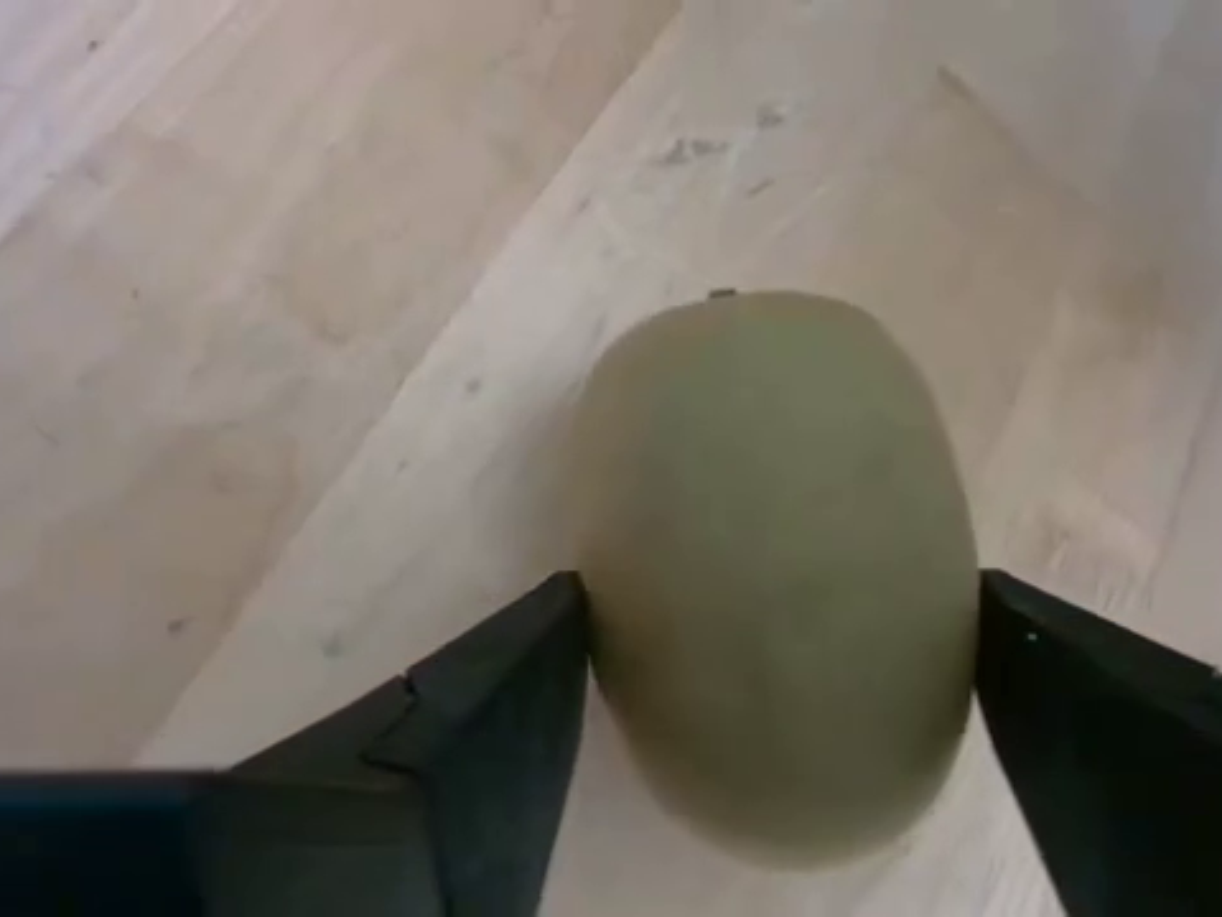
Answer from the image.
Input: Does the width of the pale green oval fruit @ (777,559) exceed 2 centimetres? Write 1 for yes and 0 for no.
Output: 1
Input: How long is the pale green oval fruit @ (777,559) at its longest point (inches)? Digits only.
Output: 2.6
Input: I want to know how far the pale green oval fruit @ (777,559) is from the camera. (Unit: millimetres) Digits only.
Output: 89
